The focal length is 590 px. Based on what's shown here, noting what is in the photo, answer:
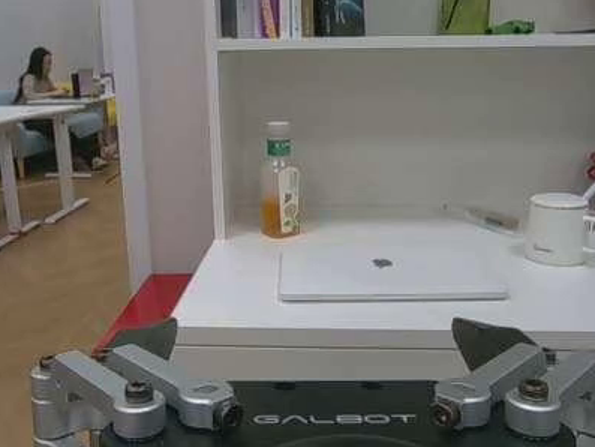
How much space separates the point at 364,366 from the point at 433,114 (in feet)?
2.146

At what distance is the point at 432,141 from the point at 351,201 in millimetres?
209

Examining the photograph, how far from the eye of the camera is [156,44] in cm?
119.5

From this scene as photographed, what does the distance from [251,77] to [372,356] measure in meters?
0.688

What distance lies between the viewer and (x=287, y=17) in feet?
3.252

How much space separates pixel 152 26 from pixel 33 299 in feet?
6.302

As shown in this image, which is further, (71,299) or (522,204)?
(71,299)

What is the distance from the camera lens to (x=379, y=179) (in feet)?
4.101

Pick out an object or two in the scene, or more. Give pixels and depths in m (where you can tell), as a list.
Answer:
- shelf (463, 44): 0.936 m
- green diffuser jar (463, 9): 1.111 m
- clear bottle (278, 182)
- white mug (558, 227): 0.893 m
- closed silver laptop (391, 273): 0.862 m

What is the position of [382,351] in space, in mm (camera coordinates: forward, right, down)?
(721, 102, 154)

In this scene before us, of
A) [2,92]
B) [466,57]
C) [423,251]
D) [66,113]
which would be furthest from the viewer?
[2,92]

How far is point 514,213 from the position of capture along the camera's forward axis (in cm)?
123.7

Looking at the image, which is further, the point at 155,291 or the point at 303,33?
the point at 155,291

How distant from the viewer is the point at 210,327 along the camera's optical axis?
0.724 meters

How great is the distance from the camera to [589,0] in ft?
3.710

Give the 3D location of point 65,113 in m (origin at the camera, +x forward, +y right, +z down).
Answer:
(4.167, -1.670, -0.791)

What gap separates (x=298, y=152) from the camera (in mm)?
1235

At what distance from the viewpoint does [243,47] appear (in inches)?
37.51
